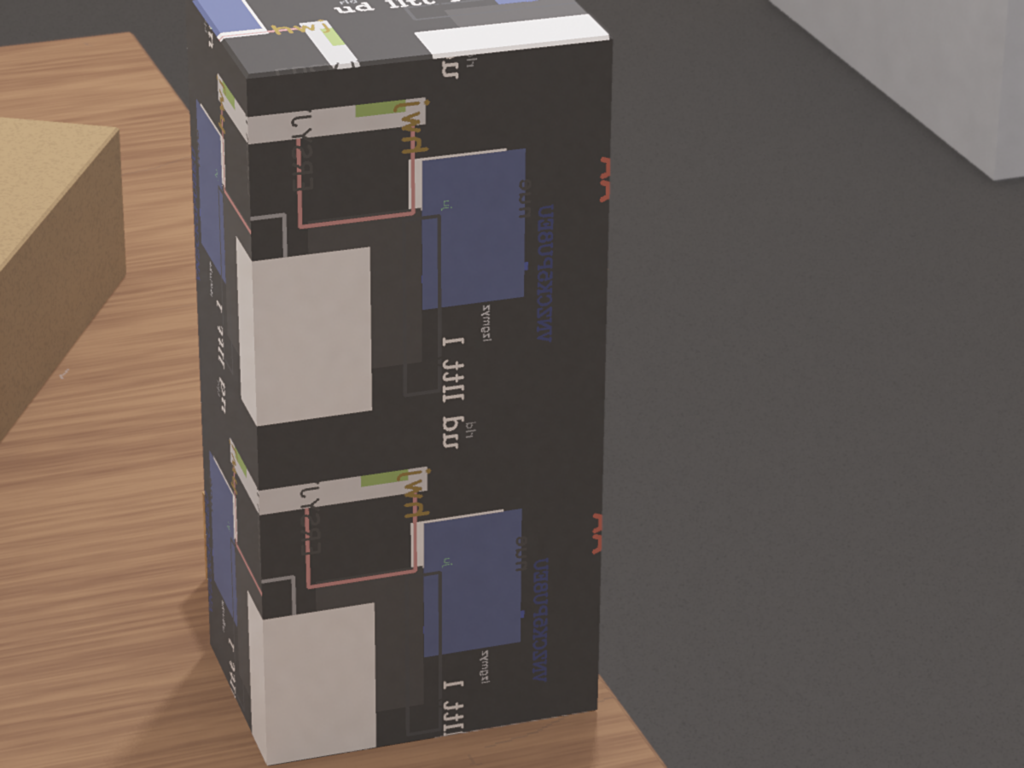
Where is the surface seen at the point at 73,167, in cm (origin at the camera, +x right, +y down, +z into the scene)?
(-13.1, -6.5, 98.4)

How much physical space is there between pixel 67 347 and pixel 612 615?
119.8 cm

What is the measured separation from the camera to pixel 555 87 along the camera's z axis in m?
0.73

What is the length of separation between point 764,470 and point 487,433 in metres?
1.59

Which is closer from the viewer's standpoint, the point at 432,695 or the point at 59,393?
the point at 432,695

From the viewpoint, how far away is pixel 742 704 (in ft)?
6.76

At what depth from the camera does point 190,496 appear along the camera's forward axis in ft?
2.98

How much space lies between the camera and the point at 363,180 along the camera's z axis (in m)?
0.73

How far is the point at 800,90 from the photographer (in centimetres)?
300.0

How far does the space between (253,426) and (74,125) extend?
11.49 inches

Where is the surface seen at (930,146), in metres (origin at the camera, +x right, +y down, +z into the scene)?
(0.367, -0.208, 2.883)

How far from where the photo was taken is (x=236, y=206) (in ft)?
2.41

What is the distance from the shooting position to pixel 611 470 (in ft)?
7.67

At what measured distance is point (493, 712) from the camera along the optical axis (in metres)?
0.80

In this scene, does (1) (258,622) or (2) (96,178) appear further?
(2) (96,178)

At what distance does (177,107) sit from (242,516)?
41.6cm

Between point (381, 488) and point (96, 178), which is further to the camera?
point (96, 178)
